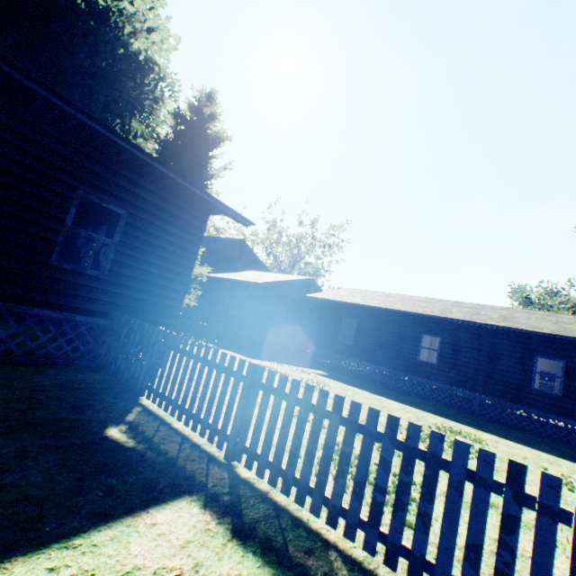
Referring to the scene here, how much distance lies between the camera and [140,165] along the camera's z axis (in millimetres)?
6219

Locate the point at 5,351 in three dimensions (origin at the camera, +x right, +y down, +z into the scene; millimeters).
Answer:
(-5825, 1310, 5945)

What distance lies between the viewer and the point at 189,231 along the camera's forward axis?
7941mm

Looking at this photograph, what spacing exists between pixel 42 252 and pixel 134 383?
3075 mm

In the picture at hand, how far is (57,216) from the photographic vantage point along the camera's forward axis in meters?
5.63

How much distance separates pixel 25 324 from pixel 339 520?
6.33 meters

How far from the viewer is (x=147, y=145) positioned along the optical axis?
2178cm

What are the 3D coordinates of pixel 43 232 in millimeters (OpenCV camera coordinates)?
(-4663, -1056, 5496)

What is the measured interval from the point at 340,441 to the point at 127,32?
2061 cm

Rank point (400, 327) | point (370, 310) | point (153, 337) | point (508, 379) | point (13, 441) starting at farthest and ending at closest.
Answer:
point (370, 310), point (400, 327), point (508, 379), point (153, 337), point (13, 441)

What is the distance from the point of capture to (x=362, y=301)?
60.7 feet

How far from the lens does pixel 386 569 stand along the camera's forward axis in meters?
2.58

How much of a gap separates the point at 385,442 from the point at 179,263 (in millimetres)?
6714

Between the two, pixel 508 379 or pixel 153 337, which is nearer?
pixel 153 337

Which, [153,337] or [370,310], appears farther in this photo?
[370,310]

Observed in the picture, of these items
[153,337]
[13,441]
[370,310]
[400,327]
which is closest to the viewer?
[13,441]

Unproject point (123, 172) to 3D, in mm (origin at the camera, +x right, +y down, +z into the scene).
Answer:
(-3691, -2599, 6473)

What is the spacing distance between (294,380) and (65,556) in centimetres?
233

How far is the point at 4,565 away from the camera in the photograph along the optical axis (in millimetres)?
1795

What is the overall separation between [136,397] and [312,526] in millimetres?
3814

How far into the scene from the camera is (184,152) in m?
16.5

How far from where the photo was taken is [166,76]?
18.2 metres

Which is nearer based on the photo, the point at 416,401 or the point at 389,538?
the point at 389,538
